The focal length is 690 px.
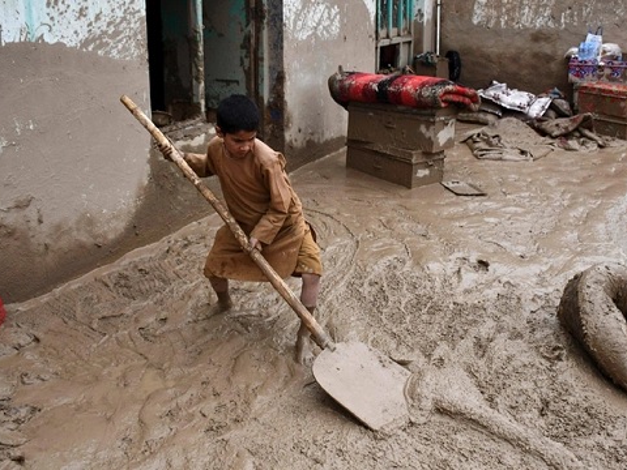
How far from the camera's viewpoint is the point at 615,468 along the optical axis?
2643 millimetres

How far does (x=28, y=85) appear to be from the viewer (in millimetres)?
3614

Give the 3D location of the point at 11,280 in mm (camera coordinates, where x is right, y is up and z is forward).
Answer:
(-1620, -241, 3726)

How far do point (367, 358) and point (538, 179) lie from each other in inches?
151

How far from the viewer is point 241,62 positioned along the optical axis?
5907mm

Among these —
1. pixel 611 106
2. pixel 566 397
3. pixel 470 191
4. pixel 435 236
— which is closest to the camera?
pixel 566 397

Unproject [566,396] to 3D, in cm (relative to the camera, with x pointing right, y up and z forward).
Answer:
(114, -73, 306)

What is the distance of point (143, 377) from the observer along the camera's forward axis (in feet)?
10.6

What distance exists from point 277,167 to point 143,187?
5.28 ft

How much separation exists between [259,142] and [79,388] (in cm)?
140

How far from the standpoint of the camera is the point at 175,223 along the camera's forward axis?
4.88 metres

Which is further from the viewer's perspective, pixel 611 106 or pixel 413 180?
pixel 611 106

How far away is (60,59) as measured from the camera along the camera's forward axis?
3779mm

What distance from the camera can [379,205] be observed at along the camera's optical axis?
5557mm

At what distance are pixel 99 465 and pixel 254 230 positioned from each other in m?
1.20

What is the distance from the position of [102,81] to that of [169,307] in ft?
4.54

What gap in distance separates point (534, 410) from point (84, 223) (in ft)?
8.94

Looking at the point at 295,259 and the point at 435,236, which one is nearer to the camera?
the point at 295,259

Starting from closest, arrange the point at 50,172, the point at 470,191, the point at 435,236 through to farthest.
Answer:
the point at 50,172
the point at 435,236
the point at 470,191

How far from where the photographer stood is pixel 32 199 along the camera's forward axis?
375cm

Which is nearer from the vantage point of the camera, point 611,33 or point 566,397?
point 566,397

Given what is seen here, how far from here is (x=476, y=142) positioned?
7561 mm

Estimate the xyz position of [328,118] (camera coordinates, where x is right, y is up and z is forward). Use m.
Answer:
(0.15, 1.17, 6.84)
